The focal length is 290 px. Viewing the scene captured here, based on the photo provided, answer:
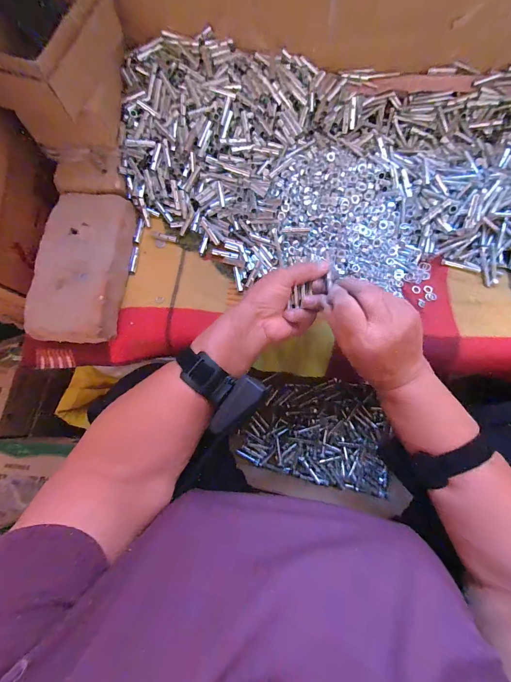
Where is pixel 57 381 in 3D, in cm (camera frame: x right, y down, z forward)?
(-44.2, 9.2, 66.0)

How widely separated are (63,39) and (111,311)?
1.086 feet

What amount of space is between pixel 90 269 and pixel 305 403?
1.591 feet

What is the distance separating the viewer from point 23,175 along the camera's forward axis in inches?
18.12

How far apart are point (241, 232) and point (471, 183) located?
342mm

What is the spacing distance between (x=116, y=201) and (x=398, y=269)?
43.9 centimetres

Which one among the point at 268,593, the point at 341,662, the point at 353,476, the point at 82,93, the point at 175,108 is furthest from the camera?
the point at 353,476

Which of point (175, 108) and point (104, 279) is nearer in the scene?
point (104, 279)

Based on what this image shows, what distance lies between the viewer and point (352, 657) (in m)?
0.184

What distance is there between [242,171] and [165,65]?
0.209 meters

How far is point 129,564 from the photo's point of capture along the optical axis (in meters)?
0.224

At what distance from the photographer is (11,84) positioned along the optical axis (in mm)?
425

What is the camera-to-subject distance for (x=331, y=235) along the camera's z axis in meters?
0.450

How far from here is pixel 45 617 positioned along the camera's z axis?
17.1 cm

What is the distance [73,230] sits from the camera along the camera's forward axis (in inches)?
17.48

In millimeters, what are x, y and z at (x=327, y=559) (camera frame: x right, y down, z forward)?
(59, 179, 242)

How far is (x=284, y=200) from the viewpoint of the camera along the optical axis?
455mm

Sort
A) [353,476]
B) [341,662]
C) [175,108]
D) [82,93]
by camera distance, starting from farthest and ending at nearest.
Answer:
1. [353,476]
2. [175,108]
3. [82,93]
4. [341,662]

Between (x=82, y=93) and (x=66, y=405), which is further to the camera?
(x=66, y=405)

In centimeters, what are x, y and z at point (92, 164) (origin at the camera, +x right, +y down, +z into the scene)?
(-25.6, -27.7, 46.2)

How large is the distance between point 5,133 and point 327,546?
0.656 m

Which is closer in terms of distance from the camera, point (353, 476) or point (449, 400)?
point (449, 400)

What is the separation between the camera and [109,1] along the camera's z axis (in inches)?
15.70
